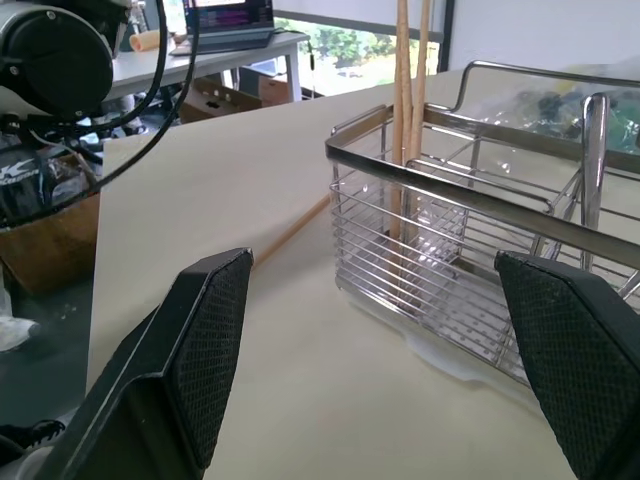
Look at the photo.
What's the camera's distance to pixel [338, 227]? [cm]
28.2 centimetres
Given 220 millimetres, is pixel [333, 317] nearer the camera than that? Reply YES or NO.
NO
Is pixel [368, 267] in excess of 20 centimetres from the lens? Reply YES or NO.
YES
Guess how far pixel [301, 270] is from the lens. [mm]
352 millimetres
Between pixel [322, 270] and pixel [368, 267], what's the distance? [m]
0.046 metres
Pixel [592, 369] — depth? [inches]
2.5 inches
